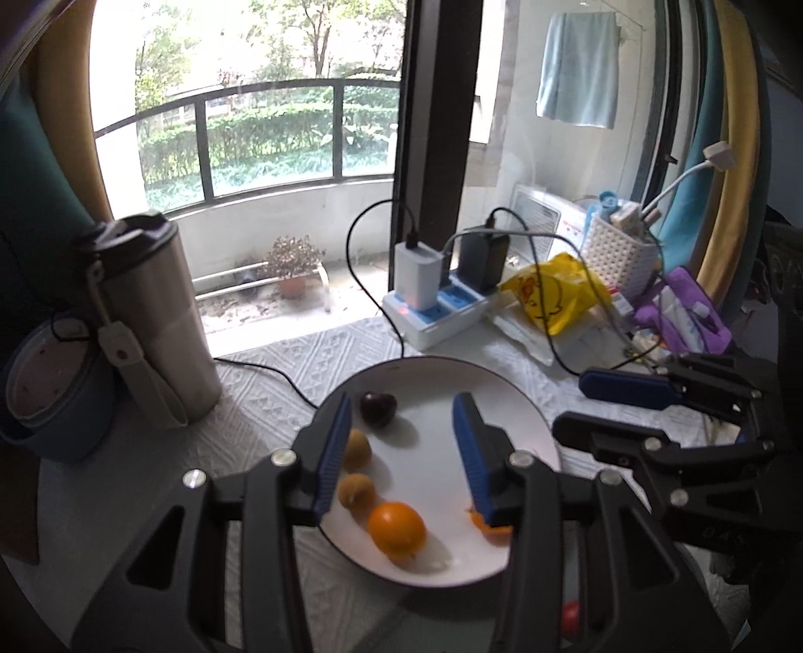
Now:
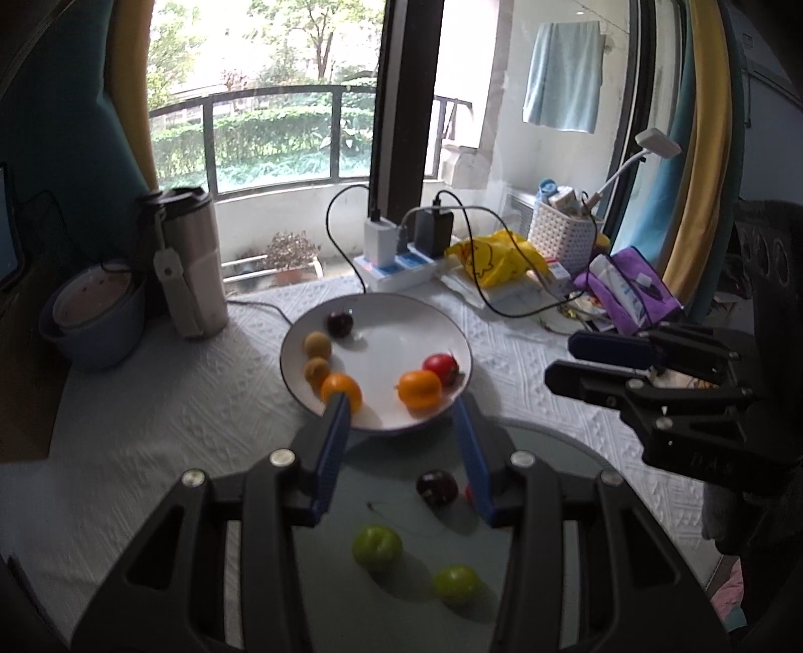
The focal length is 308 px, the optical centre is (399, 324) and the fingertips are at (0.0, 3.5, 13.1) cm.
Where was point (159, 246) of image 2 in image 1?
[101, 320]
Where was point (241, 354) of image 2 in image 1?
[243, 450]
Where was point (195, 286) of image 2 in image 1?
[167, 361]
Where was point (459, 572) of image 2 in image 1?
out of view
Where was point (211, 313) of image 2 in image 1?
[194, 391]
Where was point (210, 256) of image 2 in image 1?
[184, 318]
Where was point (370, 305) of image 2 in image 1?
[416, 375]
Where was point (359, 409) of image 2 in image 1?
[423, 544]
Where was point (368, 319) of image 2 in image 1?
[414, 395]
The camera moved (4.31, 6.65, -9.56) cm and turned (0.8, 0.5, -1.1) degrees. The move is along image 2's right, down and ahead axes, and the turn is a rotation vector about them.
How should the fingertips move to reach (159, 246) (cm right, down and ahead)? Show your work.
Match in image 1: (101, 320)
Lens distortion: too large to triangulate
Depth by eye ≈ 21.0 cm
Right of the camera ≈ -21.8 cm
Down from the camera ≈ -7.0 cm
Offset = (right, down, depth) − fingertips = (-21.8, -7.0, 21.0) − (0.0, 3.5, 13.1) = (-21.8, -10.5, 7.9) cm
Between the fingers? no
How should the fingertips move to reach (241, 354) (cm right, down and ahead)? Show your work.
Match in image 1: (243, 450)
Lens distortion: too large to triangulate
Depth by eye ≈ 29.5 cm
Right of the camera ≈ -16.7 cm
Down from the camera ≈ 3.2 cm
Offset = (right, down, depth) − fingertips = (-16.7, 3.2, 29.5) − (0.0, 3.5, 13.1) = (-16.7, -0.3, 16.4) cm
Between the fingers? no
